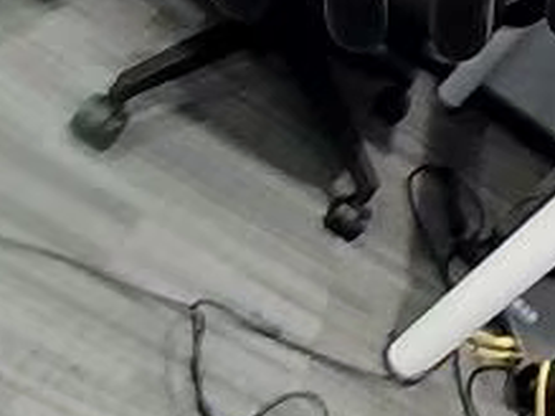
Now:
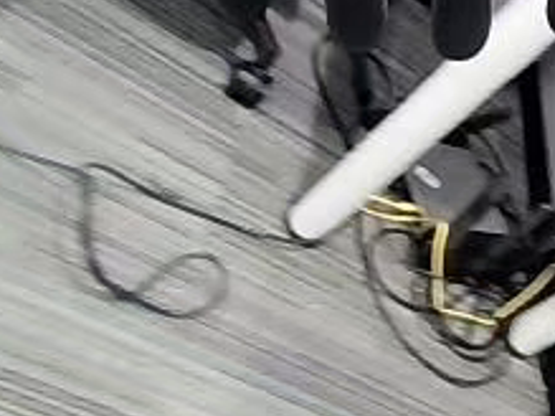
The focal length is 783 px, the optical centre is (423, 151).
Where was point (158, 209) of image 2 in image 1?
[262, 345]
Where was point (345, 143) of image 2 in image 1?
[442, 275]
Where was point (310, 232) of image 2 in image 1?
[409, 369]
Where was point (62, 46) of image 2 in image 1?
[177, 185]
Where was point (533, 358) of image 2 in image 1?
out of view
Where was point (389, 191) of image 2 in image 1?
[488, 326]
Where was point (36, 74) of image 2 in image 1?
[153, 212]
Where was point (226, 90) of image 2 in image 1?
[327, 222]
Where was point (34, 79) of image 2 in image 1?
[151, 217]
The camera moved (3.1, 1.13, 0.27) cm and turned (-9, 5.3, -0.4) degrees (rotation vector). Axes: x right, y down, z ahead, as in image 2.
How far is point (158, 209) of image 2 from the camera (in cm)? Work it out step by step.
Match in image 1: (262, 345)
Lens distortion: small
With the camera's turn undone = (262, 345) rotated by (9, -5.3, 0.4) degrees = (189, 220)
Disparity in x = 189 - 158 = 31 px
Pixels from centre = 189 - 423 = -234 px
Depth = (focal length * move right - pixels from centre * move ahead) / disparity = (783 * 3.1 - (-234) * 0.27) / 31 = (2427.3 - (-63.18)) / 31 = 2490.48 / 31 = 80.3 cm
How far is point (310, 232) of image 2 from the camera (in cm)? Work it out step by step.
Match in image 1: (409, 369)
Lens distortion: small
With the camera's turn undone = (409, 369) rotated by (9, -5.3, 0.4) degrees = (337, 241)
Disparity in x = 337 - 310 = 27 px
Pixels from centre = 337 - 423 = -86 px
Depth = (focal length * move right - pixels from centre * move ahead) / disparity = (783 * 3.1 - (-86) * 0.27) / 27 = (2427.3 - (-23.22)) / 27 = 2450.52 / 27 = 90.8 cm
